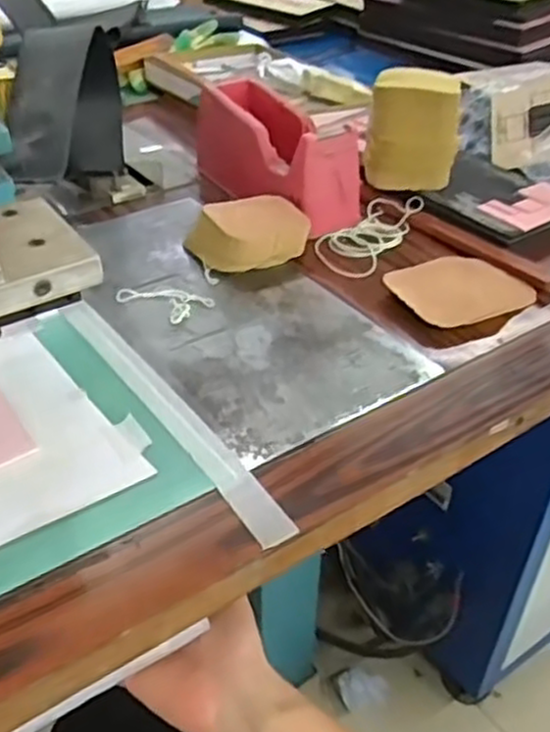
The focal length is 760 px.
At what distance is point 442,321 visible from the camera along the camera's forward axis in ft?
1.919

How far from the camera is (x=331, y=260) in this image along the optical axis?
0.670m

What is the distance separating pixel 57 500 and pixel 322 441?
167 millimetres

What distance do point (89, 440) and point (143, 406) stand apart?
0.153 feet

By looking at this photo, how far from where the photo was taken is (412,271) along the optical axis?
61.9cm

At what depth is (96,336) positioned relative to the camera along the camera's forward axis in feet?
1.863

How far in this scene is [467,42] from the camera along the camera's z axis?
105.9 cm

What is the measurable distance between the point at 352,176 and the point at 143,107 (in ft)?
1.432

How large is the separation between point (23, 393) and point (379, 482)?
0.245m

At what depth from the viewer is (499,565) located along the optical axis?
0.977 metres

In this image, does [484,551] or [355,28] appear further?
[355,28]

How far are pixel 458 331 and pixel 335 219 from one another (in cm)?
17.4

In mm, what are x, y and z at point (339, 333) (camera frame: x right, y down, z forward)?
(49, -25, 585)

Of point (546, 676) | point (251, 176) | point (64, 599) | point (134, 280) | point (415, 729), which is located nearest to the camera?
point (64, 599)

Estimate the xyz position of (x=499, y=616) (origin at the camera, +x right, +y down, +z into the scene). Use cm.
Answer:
(29.6, 33.2, 101.8)

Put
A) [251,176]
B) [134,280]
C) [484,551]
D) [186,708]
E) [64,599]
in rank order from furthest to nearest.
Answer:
[484,551] → [251,176] → [134,280] → [186,708] → [64,599]

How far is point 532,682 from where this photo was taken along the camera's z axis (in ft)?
4.125

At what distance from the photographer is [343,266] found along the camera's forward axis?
2.178 feet

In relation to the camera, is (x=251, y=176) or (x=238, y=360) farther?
(x=251, y=176)

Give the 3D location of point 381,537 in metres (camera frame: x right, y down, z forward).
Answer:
(0.152, 0.245, 1.090)

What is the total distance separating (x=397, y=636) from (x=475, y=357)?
65.9cm

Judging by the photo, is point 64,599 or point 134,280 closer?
point 64,599

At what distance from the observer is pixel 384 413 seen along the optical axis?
50.8 cm
